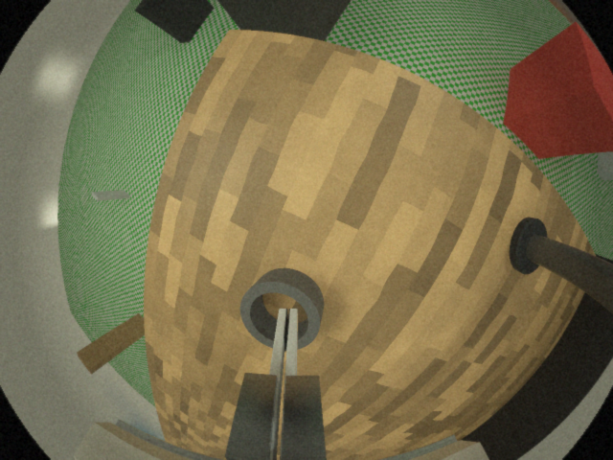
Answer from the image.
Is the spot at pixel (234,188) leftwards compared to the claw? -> yes
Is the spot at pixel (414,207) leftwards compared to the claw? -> no
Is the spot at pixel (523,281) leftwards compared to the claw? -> no
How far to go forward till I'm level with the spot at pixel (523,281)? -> 5.7 cm more.
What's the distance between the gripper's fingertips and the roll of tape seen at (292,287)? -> 8.8 cm from the fingertips.
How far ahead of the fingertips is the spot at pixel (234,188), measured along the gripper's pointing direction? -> 15.8 cm in the pointing direction.
